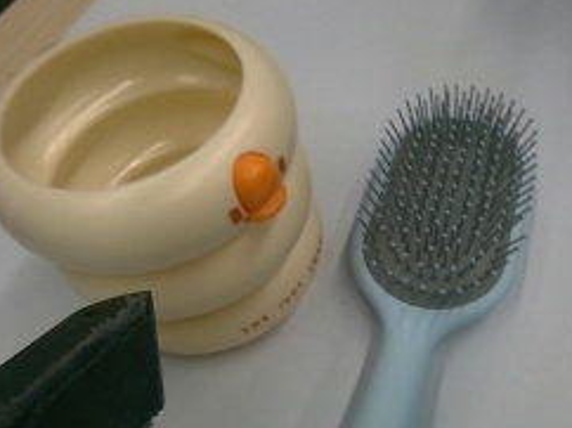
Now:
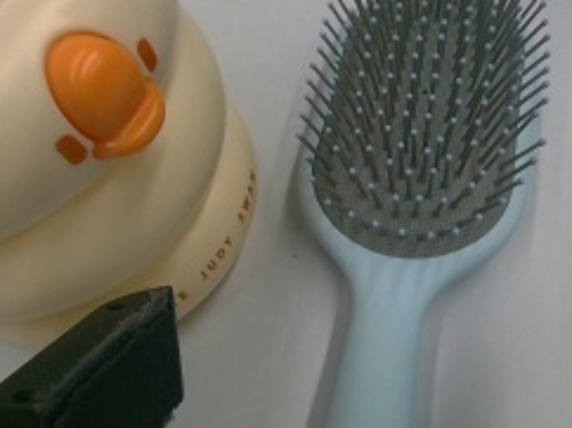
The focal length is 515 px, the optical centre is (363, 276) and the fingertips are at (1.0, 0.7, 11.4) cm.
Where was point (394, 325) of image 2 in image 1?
[410, 358]
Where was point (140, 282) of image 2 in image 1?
[241, 304]
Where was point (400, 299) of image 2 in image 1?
[417, 337]
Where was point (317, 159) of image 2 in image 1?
[368, 233]
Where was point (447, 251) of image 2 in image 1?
[454, 306]
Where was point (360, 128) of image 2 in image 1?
[400, 216]
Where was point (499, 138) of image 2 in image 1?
[496, 231]
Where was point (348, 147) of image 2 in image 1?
[391, 228]
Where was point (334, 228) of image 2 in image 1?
[375, 282]
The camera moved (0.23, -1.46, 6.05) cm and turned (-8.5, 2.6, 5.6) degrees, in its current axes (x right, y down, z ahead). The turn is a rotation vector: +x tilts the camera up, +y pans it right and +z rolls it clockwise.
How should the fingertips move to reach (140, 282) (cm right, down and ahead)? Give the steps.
Match in image 1: (241, 304)
Lens distortion: small
With the camera's turn undone = (241, 304) rotated by (8.5, -2.6, -5.6) degrees = (215, 241)
Disparity in x = 215 − 140 = 75 px
Pixels from centre = 215 − 363 = -148 px
Depth = (focal length × move right − pixels from centre × move ahead) ÷ disparity = (515 × 0.23 − (-148) × 6.05) ÷ 75 = (118.45 − (-895.4)) ÷ 75 = 1013.85 ÷ 75 = 13.5 cm
Right of the camera = (x − centre x) × depth ÷ focal length = (140 − 363) × 13.5 ÷ 515 = -5.8 cm
Down from the camera = (y − centre y) × depth ÷ focal length = (282 − 276) × 13.5 ÷ 515 = 0.2 cm
Offset = (right, down, depth) − fingertips = (-5.8, 0.2, 13.5) − (1.0, 0.7, 11.4) = (-6.8, -0.5, 2.1) cm
If I closed now, would that point be between the fingertips? no
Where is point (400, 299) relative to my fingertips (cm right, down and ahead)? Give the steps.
Match in image 1: (417, 337)
Lens distortion: small
With the camera's turn undone = (417, 337) rotated by (8.5, -2.6, -5.6) degrees = (395, 256)
Disparity in y = 256 − 299 = -43 px
Pixels from centre = 256 − 276 = -20 px
Depth = (focal length × move down − pixels from centre × move ahead) ÷ disparity = (515 × (-1.46) − (-20) × 6.05) ÷ (-43) = (-751.9 − (-121)) ÷ (-43) = -630.9 ÷ (-43) = 14.7 cm
Right of the camera = (x − centre x) × depth ÷ focal length = (400 − 363) × 14.7 ÷ 515 = 1.1 cm
Down from the camera = (y − centre y) × depth ÷ focal length = (299 − 276) × 14.7 ÷ 515 = 0.7 cm
Offset = (right, down, depth) − fingertips = (1.1, 0.7, 14.7) − (1.0, 0.7, 11.4) = (0.1, 0.0, 3.3) cm
If I closed now, would that point be between the fingertips? no
